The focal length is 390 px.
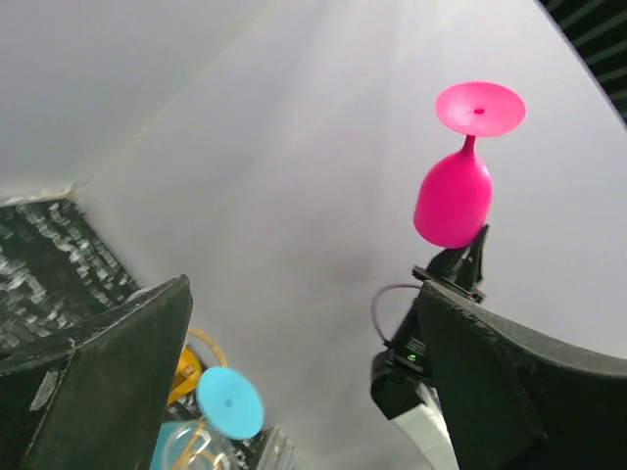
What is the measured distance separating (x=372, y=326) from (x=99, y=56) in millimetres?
704

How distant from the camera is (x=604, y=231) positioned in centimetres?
69.4

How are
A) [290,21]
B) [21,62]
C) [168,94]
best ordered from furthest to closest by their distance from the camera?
1. [168,94]
2. [290,21]
3. [21,62]

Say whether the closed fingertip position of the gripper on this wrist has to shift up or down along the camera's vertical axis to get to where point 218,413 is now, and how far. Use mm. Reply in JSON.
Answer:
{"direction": "down", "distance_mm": 137}

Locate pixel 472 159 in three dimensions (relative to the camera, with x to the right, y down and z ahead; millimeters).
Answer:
(169, -80, 388)

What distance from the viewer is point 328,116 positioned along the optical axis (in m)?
0.76

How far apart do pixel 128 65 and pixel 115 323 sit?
692 mm

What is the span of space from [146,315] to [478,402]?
0.299 feet

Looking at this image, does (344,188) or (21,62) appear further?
(344,188)

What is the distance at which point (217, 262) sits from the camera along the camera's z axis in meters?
0.88

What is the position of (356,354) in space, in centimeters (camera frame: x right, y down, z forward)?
(11.0, 26.0, 85.0)

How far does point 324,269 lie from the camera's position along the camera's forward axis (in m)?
0.82

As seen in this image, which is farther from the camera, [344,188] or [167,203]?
[167,203]

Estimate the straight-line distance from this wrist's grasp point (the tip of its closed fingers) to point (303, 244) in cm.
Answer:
67.6

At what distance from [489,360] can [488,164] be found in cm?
70.9

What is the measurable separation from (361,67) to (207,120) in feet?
1.11

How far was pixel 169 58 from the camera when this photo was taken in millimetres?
708

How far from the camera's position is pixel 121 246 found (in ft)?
3.00

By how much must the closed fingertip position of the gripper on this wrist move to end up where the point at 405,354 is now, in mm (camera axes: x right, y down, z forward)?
(133, 137, 360)

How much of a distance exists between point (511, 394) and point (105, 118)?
83.2 cm

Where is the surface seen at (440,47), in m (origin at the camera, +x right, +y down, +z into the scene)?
(0.244, -0.346, 0.694)

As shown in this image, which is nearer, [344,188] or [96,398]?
[96,398]

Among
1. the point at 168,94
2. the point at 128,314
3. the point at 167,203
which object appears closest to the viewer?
the point at 128,314

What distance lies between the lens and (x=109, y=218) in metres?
0.91

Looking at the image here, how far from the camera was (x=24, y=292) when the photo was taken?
636mm

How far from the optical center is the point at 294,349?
2.882 ft

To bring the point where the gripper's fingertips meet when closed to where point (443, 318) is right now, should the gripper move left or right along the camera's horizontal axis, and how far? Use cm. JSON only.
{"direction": "right", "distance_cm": 4.4}
